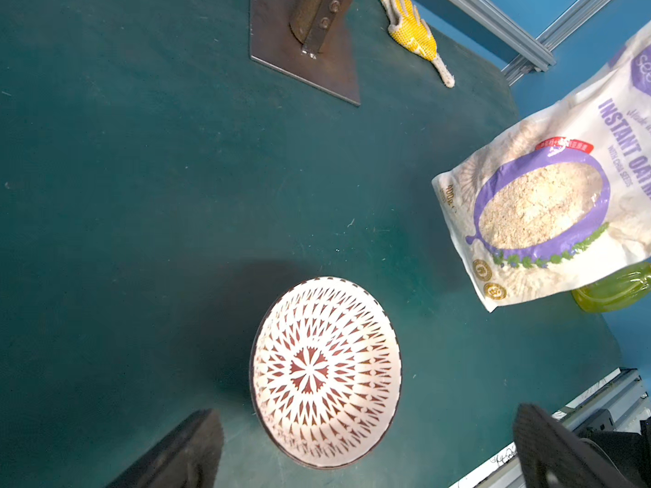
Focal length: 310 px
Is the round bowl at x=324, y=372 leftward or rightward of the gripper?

The round bowl at x=324, y=372 is positioned to the gripper's left.

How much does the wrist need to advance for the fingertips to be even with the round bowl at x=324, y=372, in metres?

Measured along the approach axis, the fingertips are short of the round bowl at x=324, y=372 by 0.108 metres.

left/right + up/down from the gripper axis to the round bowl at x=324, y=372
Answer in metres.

The alignment correction needed for the round bowl at x=324, y=372 in the tool frame is 0.035 metres to the left and 0.111 metres down.

